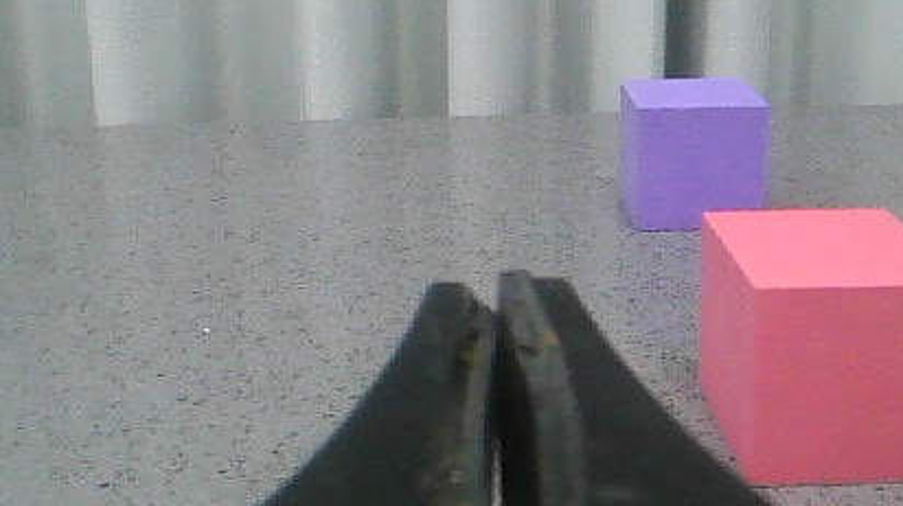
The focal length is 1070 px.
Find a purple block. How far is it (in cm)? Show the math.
Position in the image: (693, 132)
Endpoints: (694, 79), (694, 228)
Apparent size = 228 - 79 = 149 px
Actual size ≈ 7.4 cm
Distance from the camera = focal length * actual size / apparent size = 1070 * 7.4 / 149 = 53.1 cm
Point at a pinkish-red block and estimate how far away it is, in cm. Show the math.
Position in the image: (833, 314)
Endpoints: (836, 211), (836, 483)
Apparent size = 483 - 211 = 272 px
Actual size ≈ 8.1 cm
Distance from the camera = focal length * actual size / apparent size = 1070 * 8.1 / 272 = 31.9 cm
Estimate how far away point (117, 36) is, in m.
0.693
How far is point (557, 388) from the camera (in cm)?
8.7
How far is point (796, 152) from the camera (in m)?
0.625
